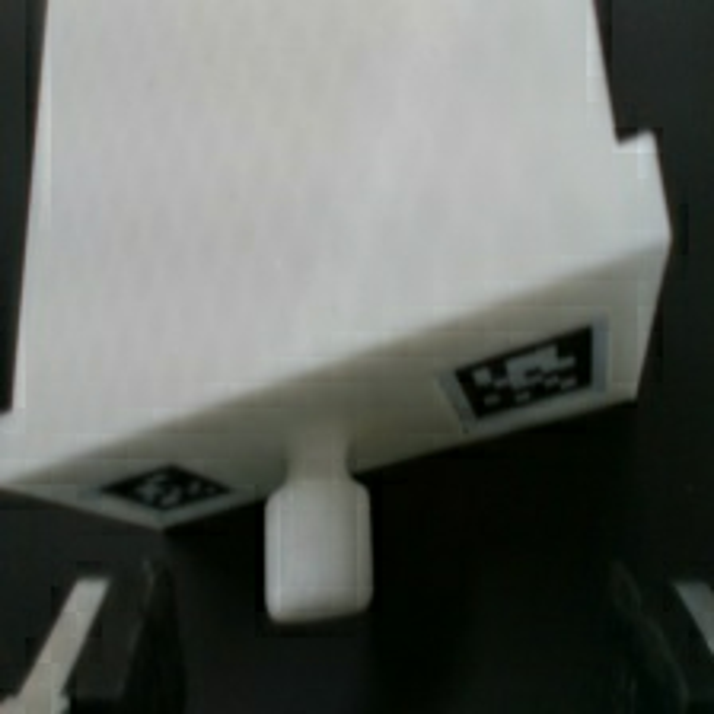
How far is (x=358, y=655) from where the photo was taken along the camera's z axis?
0.107 meters

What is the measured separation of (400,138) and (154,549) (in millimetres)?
95

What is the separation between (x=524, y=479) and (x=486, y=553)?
11 mm

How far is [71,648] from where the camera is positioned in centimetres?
7.1

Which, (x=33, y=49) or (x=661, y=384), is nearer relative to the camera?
(x=661, y=384)

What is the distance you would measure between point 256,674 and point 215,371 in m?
0.054

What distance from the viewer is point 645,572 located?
0.090 m

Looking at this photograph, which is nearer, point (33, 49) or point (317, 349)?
point (317, 349)

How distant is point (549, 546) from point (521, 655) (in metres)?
0.013

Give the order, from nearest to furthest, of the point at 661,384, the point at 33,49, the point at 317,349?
the point at 317,349
the point at 661,384
the point at 33,49

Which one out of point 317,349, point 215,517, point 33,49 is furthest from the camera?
point 33,49

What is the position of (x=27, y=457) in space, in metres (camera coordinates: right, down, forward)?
(-0.061, 0.011, 0.092)

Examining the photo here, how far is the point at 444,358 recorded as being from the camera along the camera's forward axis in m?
0.075

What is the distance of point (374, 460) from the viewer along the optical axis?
108 mm

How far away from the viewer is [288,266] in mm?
77

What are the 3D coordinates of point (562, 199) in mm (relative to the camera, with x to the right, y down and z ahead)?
(25, -11, 63)

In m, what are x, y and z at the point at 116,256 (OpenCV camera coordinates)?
(-0.045, -0.010, 0.092)

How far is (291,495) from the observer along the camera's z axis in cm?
8.7

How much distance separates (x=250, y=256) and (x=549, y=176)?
0.045 meters

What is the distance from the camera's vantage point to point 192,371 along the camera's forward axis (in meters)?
0.081

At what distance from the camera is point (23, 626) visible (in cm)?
14.6

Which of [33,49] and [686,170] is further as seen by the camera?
[33,49]

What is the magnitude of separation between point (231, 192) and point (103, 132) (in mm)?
33
